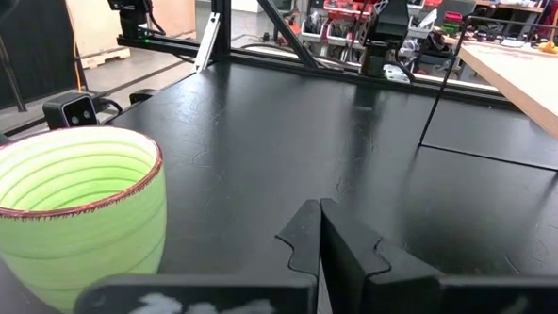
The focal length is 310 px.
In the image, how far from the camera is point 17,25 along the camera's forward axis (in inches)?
91.96

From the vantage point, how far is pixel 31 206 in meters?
0.182

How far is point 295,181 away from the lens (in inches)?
13.71

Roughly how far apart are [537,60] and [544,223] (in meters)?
0.176

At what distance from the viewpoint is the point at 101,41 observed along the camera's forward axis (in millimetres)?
3101

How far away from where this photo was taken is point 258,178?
347 mm

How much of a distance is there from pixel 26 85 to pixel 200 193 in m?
2.947

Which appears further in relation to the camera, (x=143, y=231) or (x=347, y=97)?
(x=347, y=97)

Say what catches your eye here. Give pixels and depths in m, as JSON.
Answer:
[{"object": "green mug", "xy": [74, 214], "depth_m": 0.136}]

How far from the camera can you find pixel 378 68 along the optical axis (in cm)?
66.9

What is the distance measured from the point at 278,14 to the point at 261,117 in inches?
12.80

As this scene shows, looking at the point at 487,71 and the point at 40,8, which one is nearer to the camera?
the point at 487,71

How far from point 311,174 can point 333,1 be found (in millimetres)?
2242

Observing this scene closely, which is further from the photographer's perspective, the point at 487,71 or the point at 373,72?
the point at 373,72

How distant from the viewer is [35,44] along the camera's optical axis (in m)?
2.467

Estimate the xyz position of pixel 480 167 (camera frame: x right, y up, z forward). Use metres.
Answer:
(0.274, -0.014, 0.405)

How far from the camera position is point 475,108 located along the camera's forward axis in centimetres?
59.8

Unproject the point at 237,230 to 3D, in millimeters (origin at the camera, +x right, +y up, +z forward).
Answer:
(-38, -66, 278)
